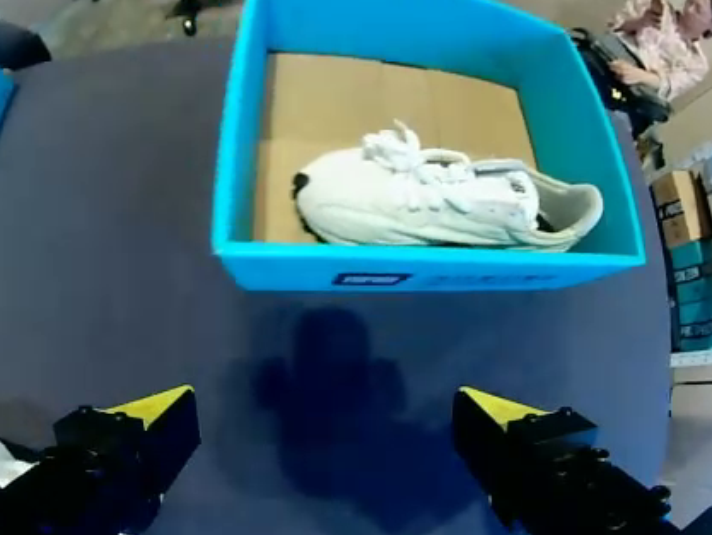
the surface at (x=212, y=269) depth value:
324 millimeters
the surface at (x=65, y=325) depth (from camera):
278 millimeters
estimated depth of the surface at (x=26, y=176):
293 millimeters
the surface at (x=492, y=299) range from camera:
376 millimeters
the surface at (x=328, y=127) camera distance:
373 millimeters
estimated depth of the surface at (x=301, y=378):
321 millimeters
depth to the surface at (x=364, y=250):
209 millimeters
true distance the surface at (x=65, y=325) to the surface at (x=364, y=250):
317 millimeters
